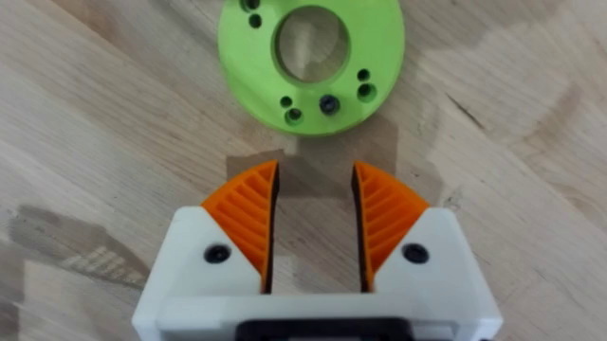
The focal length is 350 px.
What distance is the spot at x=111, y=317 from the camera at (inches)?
about 10.2 inches
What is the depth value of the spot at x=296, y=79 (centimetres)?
about 18.8 centimetres
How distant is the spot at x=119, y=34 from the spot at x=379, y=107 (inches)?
about 5.7 inches
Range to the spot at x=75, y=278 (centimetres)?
about 24.7 centimetres
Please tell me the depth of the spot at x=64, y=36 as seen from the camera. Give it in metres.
about 0.184 metres
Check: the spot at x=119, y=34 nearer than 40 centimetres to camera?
yes
